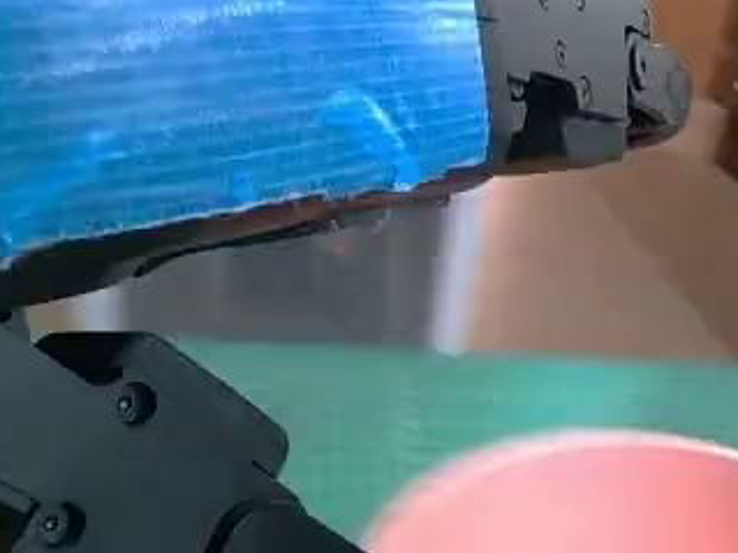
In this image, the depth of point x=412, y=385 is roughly 0.5 m.
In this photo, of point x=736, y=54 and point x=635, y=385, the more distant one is point x=736, y=54.
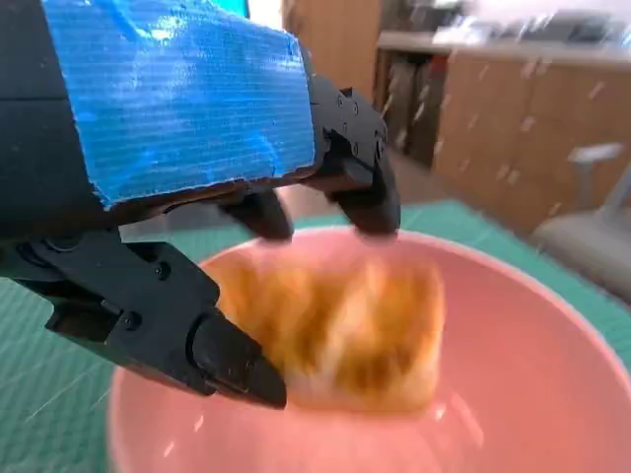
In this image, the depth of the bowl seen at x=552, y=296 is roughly 0.2 m.
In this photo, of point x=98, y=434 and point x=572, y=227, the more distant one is point x=572, y=227.
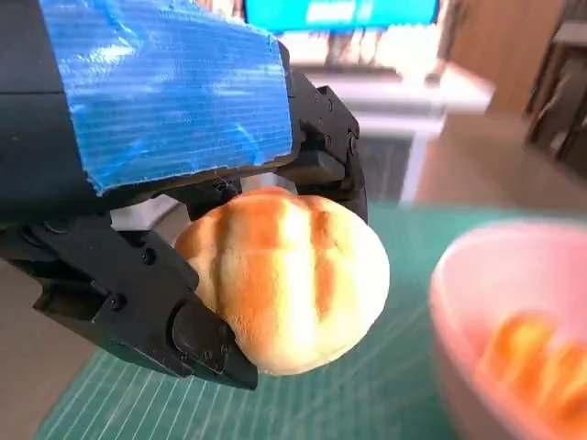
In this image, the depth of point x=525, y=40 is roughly 2.7 m.
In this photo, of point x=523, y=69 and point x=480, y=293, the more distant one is point x=523, y=69.
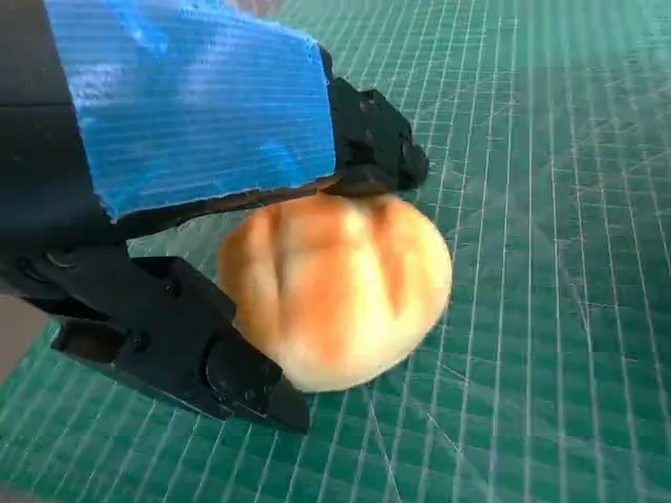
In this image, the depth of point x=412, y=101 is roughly 0.2 m.
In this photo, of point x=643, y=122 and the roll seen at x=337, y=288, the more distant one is point x=643, y=122.
